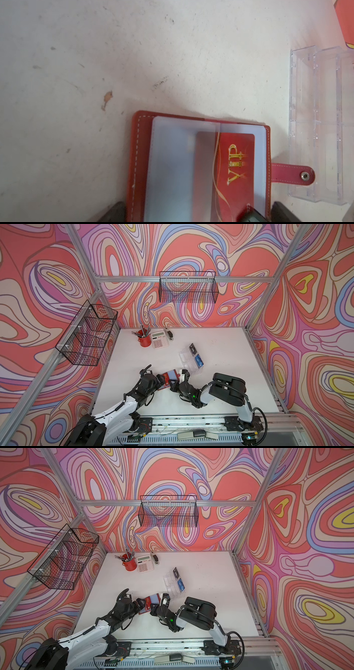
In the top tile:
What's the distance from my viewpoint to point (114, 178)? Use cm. ~10.0 cm
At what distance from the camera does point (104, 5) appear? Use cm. ~10.4 cm
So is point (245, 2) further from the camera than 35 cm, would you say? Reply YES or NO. NO
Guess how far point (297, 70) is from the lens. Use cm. ~23.7 cm
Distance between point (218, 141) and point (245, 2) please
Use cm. ~14.7 cm
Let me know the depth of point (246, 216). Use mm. ~128 mm
